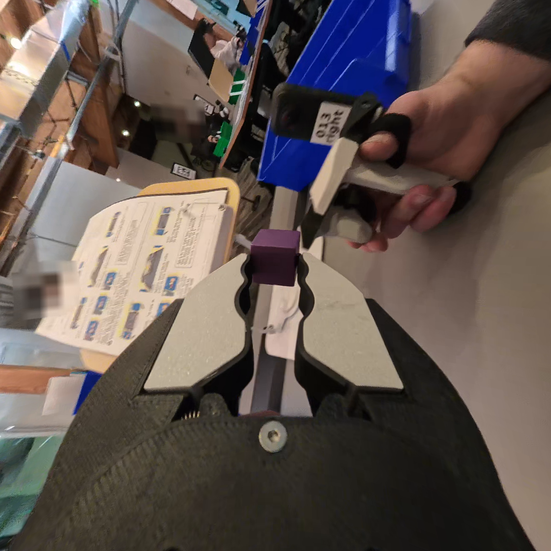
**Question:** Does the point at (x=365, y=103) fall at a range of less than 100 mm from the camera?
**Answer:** no

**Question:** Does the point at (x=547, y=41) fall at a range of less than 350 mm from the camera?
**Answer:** yes

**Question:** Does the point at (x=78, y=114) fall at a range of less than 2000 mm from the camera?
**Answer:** no

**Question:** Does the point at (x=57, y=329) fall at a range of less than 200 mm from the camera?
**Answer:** no

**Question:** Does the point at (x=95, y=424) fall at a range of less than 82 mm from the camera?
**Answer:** yes

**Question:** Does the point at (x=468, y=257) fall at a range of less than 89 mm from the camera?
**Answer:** no

